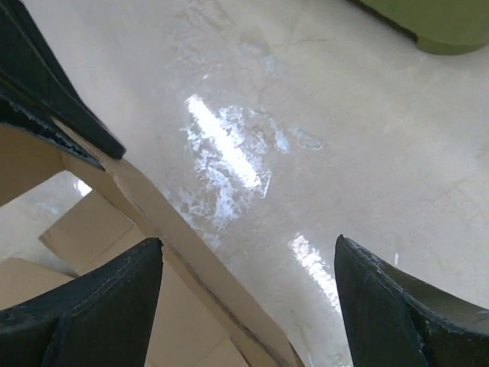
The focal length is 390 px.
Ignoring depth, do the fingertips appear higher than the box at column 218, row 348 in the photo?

Yes.

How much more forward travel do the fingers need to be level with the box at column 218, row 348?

About 17 mm.

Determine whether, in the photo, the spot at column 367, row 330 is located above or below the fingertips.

The spot at column 367, row 330 appears below the fingertips in the photo.

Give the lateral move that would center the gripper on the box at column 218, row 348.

Roughly 22 mm to the left for the box at column 218, row 348.

